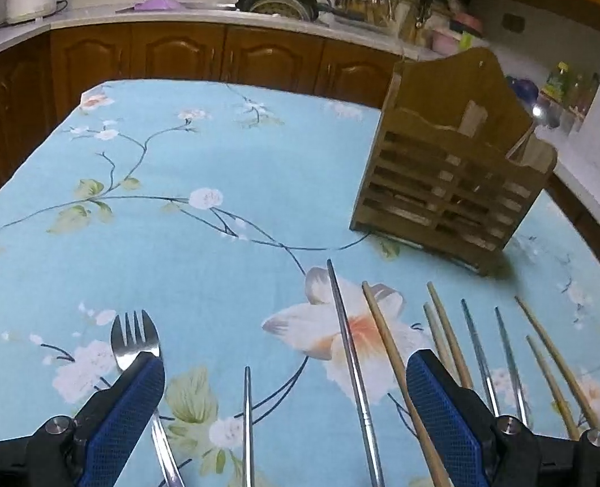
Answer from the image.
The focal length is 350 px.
Guess how far the utensil holder at <455, 195> is from the lens.
[a] 161.7 cm
[b] 26.4 cm
[c] 88.3 cm
[d] 48.3 cm
b
Who's closer to the camera, the floral counter at <186, 240> or the fork at <135, 342>?
[a] the fork
[b] the floral counter
a
How far does the camera sit from point <298, 76>?
[a] 63.3 cm
[b] 119.1 cm
b
